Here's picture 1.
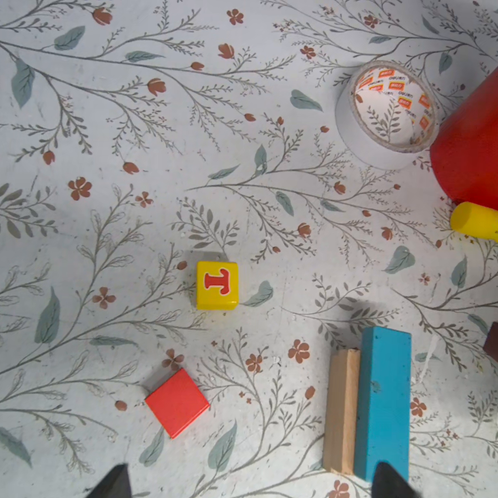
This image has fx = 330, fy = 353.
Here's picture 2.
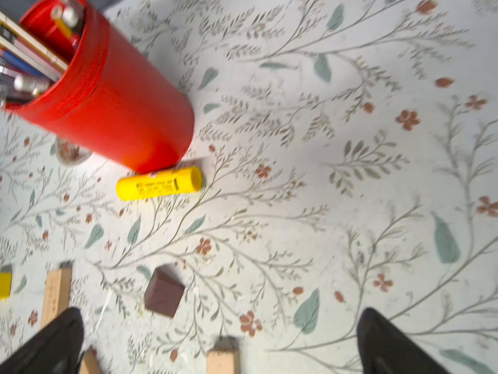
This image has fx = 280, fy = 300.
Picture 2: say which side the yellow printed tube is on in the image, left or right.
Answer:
Left
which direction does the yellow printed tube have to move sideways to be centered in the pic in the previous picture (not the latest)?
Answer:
Left
